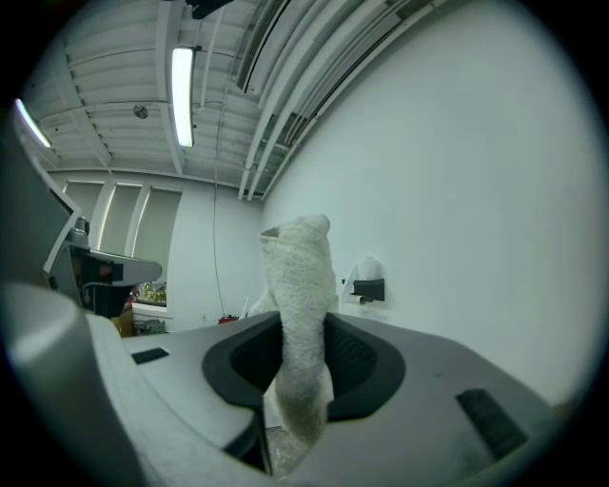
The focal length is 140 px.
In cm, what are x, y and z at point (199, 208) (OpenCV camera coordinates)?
(-193.4, -52.1, 228.6)

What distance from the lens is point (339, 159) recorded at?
3.069 feet

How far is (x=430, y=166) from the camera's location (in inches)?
16.83

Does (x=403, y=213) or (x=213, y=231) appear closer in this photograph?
(x=403, y=213)

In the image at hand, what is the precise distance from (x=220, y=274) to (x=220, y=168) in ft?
6.253

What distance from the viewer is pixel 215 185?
2448 mm

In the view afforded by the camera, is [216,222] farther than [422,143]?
Yes

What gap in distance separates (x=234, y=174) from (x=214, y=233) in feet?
3.916

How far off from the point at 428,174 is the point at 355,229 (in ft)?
1.445

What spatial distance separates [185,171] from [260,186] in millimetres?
1508

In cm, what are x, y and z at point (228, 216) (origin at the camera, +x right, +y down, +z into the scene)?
(-142.4, -39.0, 252.6)

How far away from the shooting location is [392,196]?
1.909 ft

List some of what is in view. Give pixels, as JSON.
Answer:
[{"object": "cloth", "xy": [299, 304]}]

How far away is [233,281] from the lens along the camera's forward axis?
2283mm

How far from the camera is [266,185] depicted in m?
2.779

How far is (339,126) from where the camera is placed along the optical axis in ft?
3.171

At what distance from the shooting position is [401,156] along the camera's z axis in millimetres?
542

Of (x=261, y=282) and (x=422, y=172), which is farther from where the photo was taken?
(x=261, y=282)
